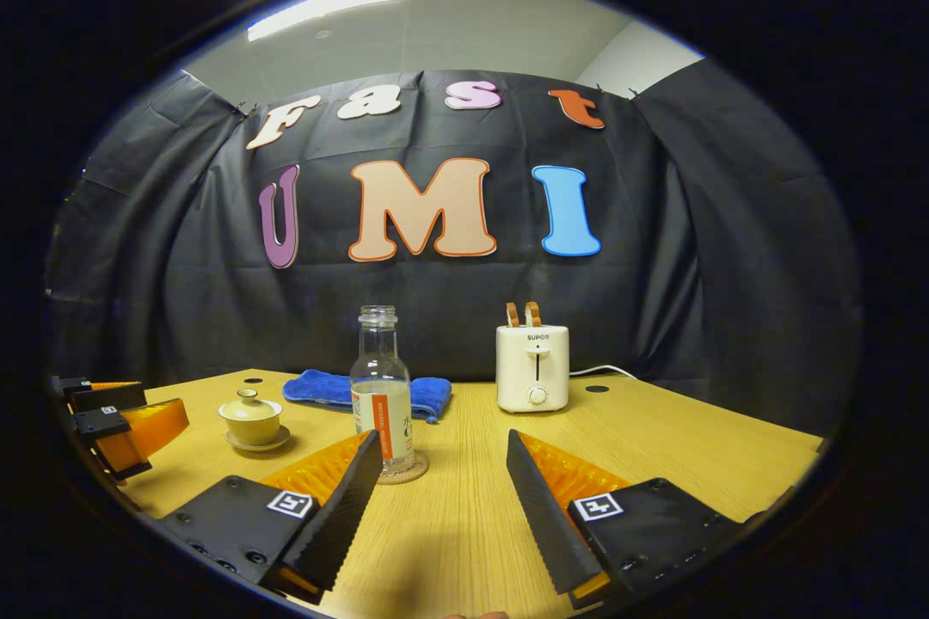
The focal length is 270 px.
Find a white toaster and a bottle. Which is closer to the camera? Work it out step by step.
White toaster: pixel (532, 367), depth ≈ 44.9 cm
Bottle: pixel (381, 403), depth ≈ 23.8 cm
Comparison: 23.8 < 44.9
Answer: bottle
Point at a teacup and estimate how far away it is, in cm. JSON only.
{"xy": [249, 420], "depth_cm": 23.0}
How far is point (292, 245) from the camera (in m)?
0.629
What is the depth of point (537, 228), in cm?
64.7
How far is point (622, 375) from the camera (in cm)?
66.4
